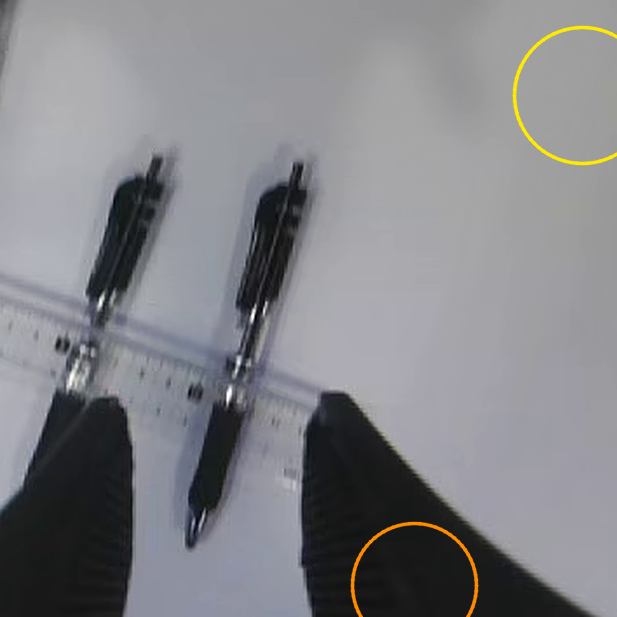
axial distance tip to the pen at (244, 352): 16.0 centimeters.
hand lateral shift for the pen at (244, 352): 1.4 centimeters to the right.
